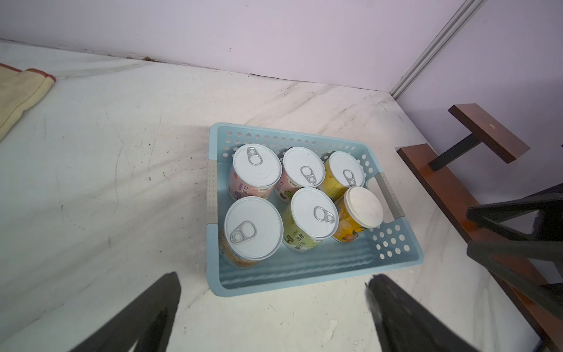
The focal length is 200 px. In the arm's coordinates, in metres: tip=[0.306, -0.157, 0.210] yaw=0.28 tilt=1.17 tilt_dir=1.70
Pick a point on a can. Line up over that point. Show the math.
Can: at (309, 218)
Spot straight below the gripper: (223, 320)
Error right in the image ≈ 0.094 m
Error up in the image ≈ 0.108 m
Image right, in the arm's axes = (cos(yaw), sin(yaw)) = (cos(0.28), sin(0.28)) = (0.961, 0.276)
Image up, in the arm's axes = (-sin(yaw), cos(yaw)) = (-0.276, 0.961)
Move = error right * image right + error up * image up = 0.094 * (0.961, 0.276) + 0.108 * (-0.276, 0.961) = (0.061, 0.130) m
Target = tip + move = (0.306, -0.157) + (0.061, 0.130) = (0.367, -0.027) m
Length of the move = sqrt(0.061^2 + 0.130^2) = 0.144 m
Lined up before moving (within 0.02 m)? 0.144 >= 0.02, so no
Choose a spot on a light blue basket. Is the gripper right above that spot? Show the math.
Light blue basket: at (335, 260)
Spot straight below the gripper: (223, 320)
Error right in the image ≈ 0.167 m
Error up in the image ≈ 0.078 m
Image right, in the arm's axes = (cos(yaw), sin(yaw)) = (cos(0.28), sin(0.28)) = (0.961, 0.276)
Image up, in the arm's axes = (-sin(yaw), cos(yaw)) = (-0.276, 0.961)
Move = error right * image right + error up * image up = 0.167 * (0.961, 0.276) + 0.078 * (-0.276, 0.961) = (0.139, 0.121) m
Target = tip + move = (0.306, -0.157) + (0.139, 0.121) = (0.445, -0.036) m
Length of the move = sqrt(0.139^2 + 0.121^2) = 0.184 m
Lined up (within 0.02 m)? 0.184 >= 0.02, so no
